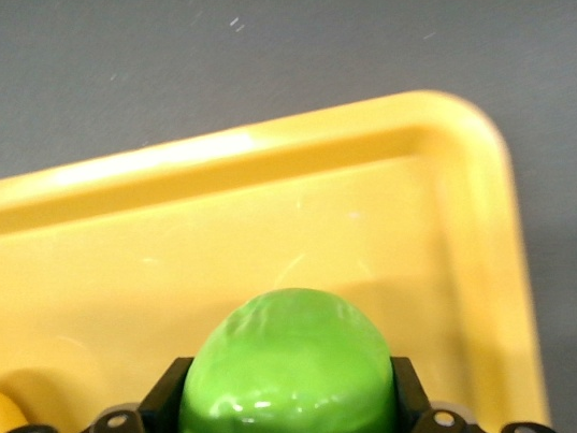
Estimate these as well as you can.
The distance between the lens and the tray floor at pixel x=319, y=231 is 21.2 centimetres.
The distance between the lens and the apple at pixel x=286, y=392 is 11.7 centimetres.
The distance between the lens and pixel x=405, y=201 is 20.3 centimetres.
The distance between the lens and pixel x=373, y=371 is 12.6 centimetres.
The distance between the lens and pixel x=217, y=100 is 21.9 centimetres.
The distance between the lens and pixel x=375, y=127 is 17.6 centimetres.
